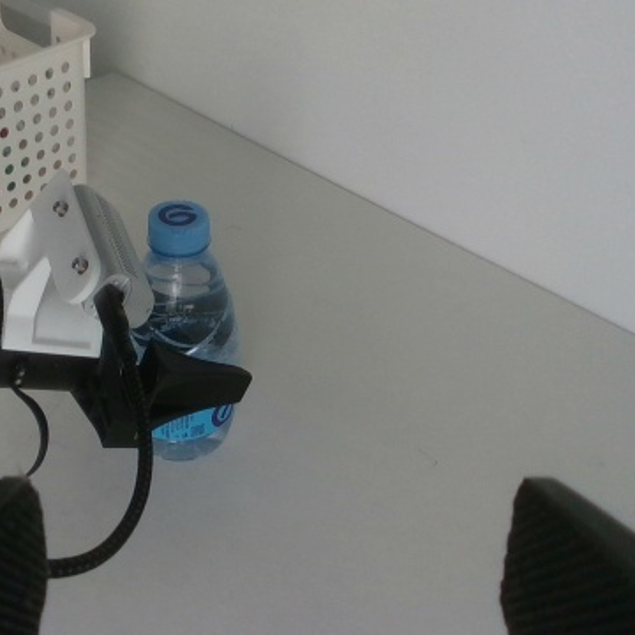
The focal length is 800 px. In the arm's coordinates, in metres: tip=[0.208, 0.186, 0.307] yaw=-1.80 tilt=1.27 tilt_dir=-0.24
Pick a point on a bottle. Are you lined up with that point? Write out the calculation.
Bottle: pixel (189, 325)
Spot straight below the gripper: below the picture
Offset right in the picture ≈ -0.024 m
Offset up in the picture ≈ 0.252 m
Picture right, in the arm's axes = (cos(yaw), sin(yaw)) = (cos(-1.80), sin(-1.80)) = (-0.227, -0.974)
Picture up, in the arm's axes = (-sin(yaw), cos(yaw)) = (0.974, -0.227)
Move = offset right × picture right + offset up × picture up = -0.024 × (-0.227, -0.974) + 0.252 × (0.974, -0.227) = (0.251, -0.034) m
New position = tip + move = (0.208, 0.186) + (0.251, -0.034) = (0.459, 0.152) m
Length of the move = √(0.251² + (-0.034)²) = 0.253 m
Lined up (within 0.02 m)? 0.253 ≥ 0.02, so no
